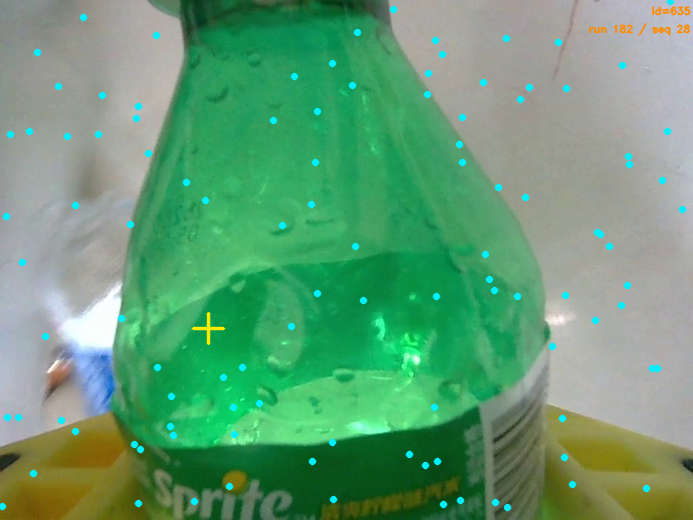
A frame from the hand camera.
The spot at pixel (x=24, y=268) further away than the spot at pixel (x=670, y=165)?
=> Yep.
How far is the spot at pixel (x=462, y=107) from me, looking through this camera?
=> About 14.9 cm.
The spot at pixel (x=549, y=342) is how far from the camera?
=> About 16.1 cm.
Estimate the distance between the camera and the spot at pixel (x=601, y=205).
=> About 14.7 cm.
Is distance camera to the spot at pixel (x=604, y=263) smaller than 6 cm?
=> Nope.
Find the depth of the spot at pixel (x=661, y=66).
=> About 13.3 cm.
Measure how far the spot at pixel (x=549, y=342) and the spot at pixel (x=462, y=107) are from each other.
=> About 9.3 cm.
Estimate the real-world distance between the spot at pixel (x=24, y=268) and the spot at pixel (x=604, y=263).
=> About 26.1 cm.
